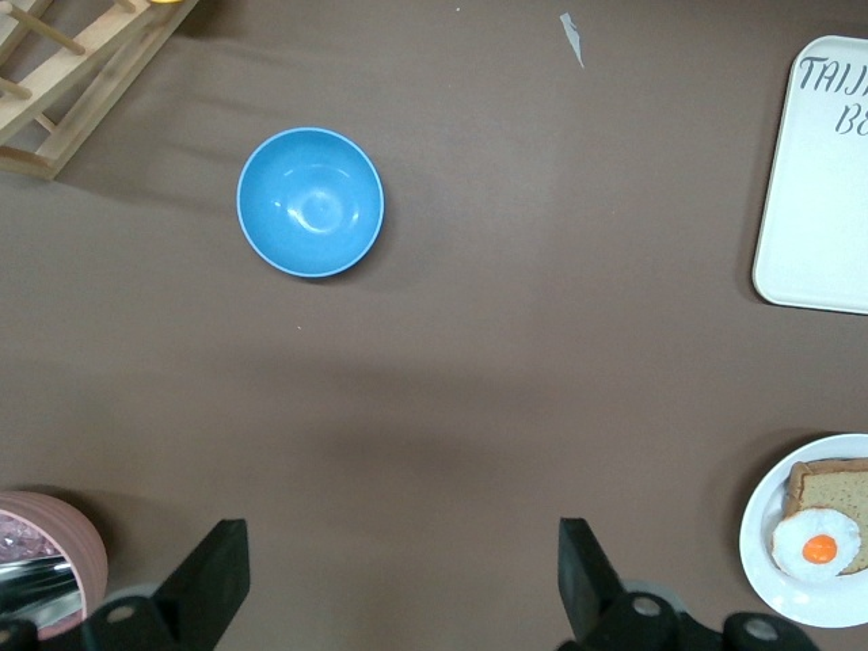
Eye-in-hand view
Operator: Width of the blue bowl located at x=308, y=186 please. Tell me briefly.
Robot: Probably around 13 centimeters.
